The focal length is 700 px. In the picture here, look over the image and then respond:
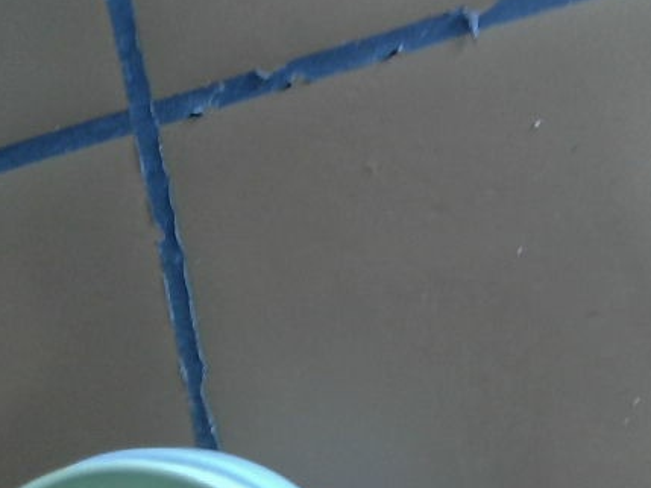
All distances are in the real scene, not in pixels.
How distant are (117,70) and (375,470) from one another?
181 mm

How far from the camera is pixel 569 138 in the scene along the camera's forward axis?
239 millimetres

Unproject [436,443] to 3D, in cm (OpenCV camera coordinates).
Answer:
(3.9, 7.1, 24.4)

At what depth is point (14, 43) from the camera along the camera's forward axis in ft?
0.959

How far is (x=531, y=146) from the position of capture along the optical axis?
0.242m

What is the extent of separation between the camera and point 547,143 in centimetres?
24.1

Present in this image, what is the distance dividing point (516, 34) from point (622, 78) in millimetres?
40

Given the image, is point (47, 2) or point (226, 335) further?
point (47, 2)

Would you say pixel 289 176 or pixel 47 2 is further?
pixel 47 2

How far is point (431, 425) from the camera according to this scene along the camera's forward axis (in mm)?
245

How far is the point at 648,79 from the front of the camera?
0.234 metres

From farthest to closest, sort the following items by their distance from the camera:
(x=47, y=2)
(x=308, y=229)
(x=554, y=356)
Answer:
(x=47, y=2), (x=308, y=229), (x=554, y=356)

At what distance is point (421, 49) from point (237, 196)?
0.087 m

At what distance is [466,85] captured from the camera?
0.249 metres

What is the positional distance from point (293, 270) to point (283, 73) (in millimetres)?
74

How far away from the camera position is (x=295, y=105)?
263 mm

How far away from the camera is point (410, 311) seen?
0.249 metres

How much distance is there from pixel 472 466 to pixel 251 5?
188mm

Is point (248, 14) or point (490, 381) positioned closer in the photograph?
point (490, 381)

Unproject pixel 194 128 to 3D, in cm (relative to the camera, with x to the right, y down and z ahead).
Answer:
(-4.9, -4.4, 27.2)

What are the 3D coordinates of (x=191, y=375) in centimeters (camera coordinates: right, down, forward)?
(-5.0, 4.9, 26.7)

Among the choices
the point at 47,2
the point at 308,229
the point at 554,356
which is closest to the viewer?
the point at 554,356

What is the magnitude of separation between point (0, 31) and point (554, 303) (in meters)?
0.241
